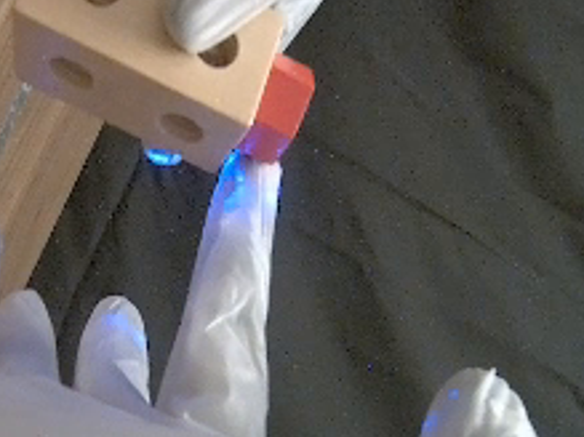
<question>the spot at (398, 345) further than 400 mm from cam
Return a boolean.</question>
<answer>True</answer>
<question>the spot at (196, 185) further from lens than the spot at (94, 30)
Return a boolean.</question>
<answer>True</answer>
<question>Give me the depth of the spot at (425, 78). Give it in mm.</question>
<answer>About 750 mm</answer>
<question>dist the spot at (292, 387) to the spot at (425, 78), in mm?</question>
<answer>About 357 mm</answer>
